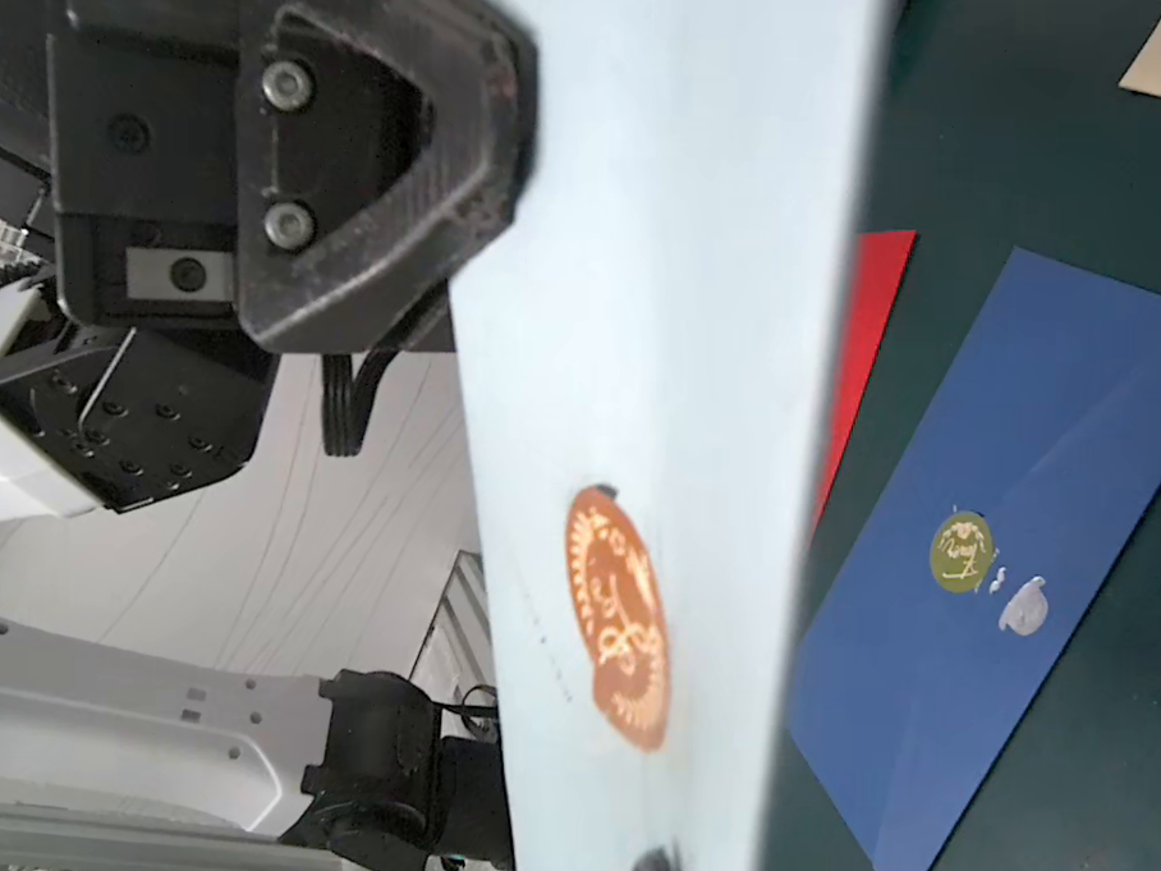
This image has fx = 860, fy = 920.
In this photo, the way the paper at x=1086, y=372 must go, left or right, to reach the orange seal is left.
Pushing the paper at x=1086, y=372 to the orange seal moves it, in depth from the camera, closer
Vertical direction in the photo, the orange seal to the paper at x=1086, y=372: up.
